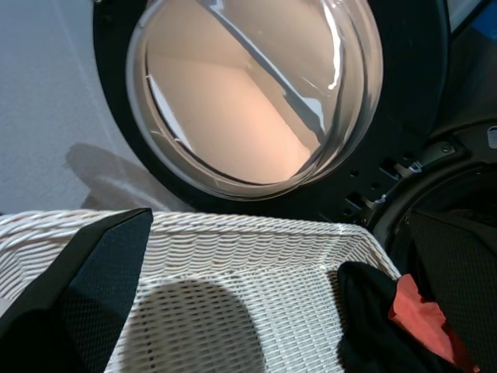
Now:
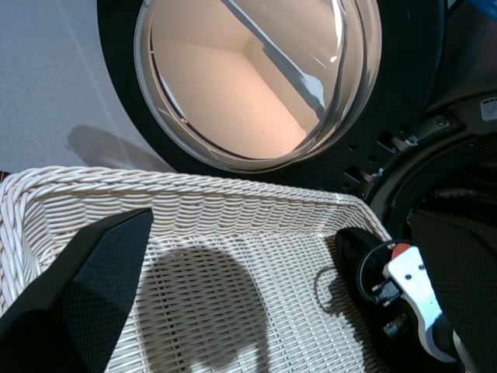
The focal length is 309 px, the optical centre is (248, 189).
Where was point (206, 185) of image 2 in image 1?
[199, 223]
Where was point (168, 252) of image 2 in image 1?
[156, 289]
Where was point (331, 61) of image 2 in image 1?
[330, 89]
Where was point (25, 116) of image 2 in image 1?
[22, 135]
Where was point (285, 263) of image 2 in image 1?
[284, 300]
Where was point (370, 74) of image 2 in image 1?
[371, 98]
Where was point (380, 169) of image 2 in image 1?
[383, 195]
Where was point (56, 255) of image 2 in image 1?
hidden
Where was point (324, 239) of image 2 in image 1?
[327, 271]
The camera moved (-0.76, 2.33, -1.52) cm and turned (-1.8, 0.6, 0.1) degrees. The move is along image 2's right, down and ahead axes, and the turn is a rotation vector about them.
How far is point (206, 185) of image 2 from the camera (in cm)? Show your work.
In image 1: (199, 223)
Lens distortion: small
With the camera's turn undone = (199, 223) rotated by (1.8, -0.6, -0.1) degrees = (196, 213)
Parallax in y = 213 - 185 = 28 px
Pixels from centre = 213 - 189 = 24 px
Depth = (focal length * move down - pixels from centre * move ahead) / parallax = (309 * 2.33 - 24 * (-1.52)) / 28 = (719.97 - (-36.48)) / 28 = 756.45 / 28 = 27.0 cm
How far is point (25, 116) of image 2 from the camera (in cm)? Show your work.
In image 1: (22, 135)
Lens distortion: small
With the camera's turn undone = (22, 135) rotated by (1.8, -0.6, -0.1) degrees = (16, 125)
Parallax in x = 16 - 25 = -9 px, too small to triangulate
Depth ~ 67.3 cm
